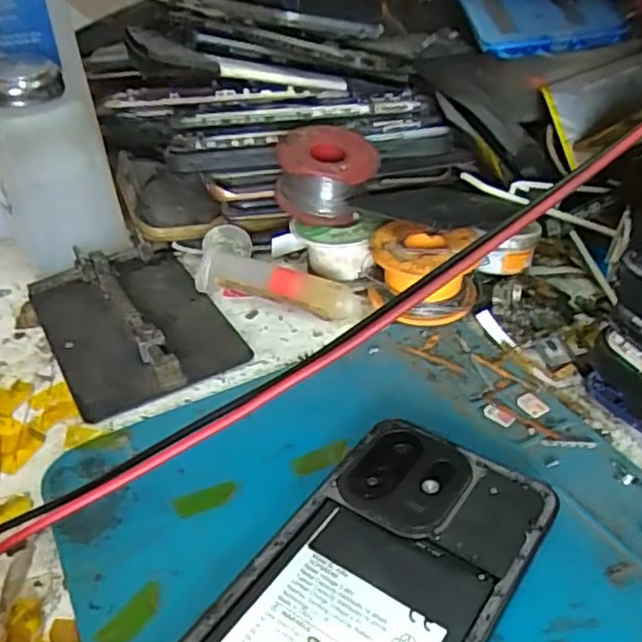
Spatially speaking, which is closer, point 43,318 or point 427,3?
point 43,318

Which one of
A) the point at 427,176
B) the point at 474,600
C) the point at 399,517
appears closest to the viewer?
the point at 474,600

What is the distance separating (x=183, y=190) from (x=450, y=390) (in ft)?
0.76

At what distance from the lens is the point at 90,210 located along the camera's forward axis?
1.207 feet

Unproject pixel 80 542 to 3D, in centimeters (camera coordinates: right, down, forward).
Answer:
(-8.5, 7.9, 22.4)

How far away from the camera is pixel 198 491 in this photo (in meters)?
0.24

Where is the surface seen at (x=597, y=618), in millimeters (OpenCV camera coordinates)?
(86, 92, 188)

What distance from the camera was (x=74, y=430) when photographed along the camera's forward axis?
0.27m

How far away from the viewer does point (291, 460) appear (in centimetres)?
24.7

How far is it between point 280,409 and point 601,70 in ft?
0.91

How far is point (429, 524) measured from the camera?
209mm

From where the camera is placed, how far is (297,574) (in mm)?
198

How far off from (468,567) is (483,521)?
0.78 inches

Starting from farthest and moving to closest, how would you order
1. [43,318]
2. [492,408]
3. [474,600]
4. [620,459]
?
[43,318]
[492,408]
[620,459]
[474,600]

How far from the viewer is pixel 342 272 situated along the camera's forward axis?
13.45 inches

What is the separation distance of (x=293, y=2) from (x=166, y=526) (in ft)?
0.95

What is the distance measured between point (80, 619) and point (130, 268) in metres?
0.21

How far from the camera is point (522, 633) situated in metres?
0.18

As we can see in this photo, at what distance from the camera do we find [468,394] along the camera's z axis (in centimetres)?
27.3

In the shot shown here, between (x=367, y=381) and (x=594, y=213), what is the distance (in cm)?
16.4

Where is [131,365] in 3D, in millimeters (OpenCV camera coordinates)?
(-88, 22, 302)

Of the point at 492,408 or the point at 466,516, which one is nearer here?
the point at 466,516

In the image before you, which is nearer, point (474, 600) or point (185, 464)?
point (474, 600)
